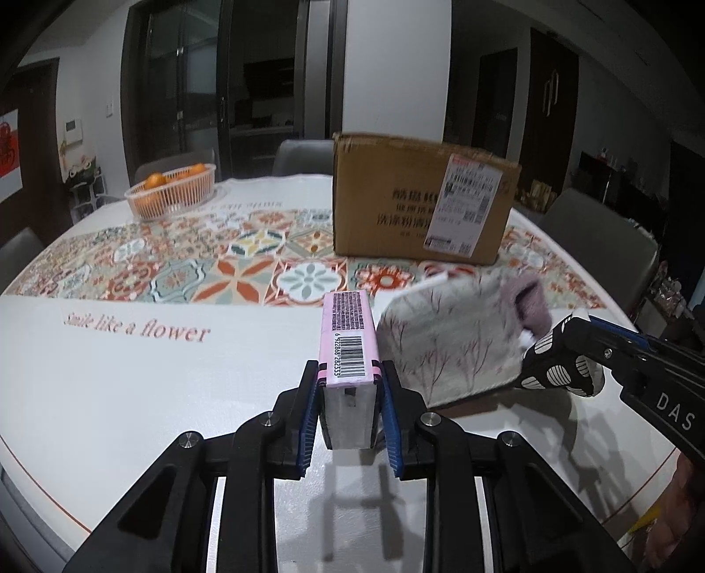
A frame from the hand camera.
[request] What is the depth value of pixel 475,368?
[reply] 152 millimeters
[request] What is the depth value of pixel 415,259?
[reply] 355 millimeters
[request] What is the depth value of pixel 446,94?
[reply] 1138 millimeters
